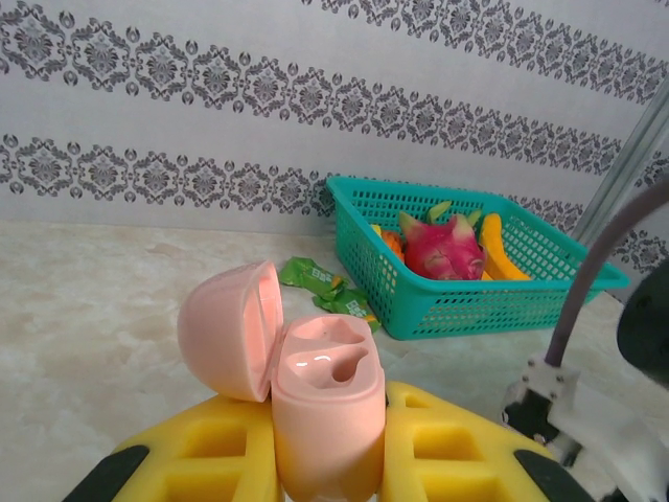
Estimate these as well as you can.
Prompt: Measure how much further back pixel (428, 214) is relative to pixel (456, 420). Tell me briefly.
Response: Relative to the camera, pixel (428, 214) is deeper than pixel (456, 420) by 57.4cm.

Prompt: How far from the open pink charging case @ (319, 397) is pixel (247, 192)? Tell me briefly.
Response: The straight-line distance between pixel (247, 192) and the open pink charging case @ (319, 397) is 53.1cm.

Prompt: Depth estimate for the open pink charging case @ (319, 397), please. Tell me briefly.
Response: In this image, the depth of the open pink charging case @ (319, 397) is roughly 6.4cm.

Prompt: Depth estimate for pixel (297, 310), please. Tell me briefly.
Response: The distance between the lens and pixel (297, 310) is 47.6cm.

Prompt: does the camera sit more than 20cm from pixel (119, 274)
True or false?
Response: true

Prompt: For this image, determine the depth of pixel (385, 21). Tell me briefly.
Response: Pixel (385, 21) has a depth from the camera of 51.0cm.

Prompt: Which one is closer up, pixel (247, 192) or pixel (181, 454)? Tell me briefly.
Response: Out of pixel (247, 192) and pixel (181, 454), closest to the camera is pixel (181, 454).

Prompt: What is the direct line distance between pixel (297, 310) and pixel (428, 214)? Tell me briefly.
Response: Going straight from pixel (297, 310) to pixel (428, 214) covers 28.4cm.

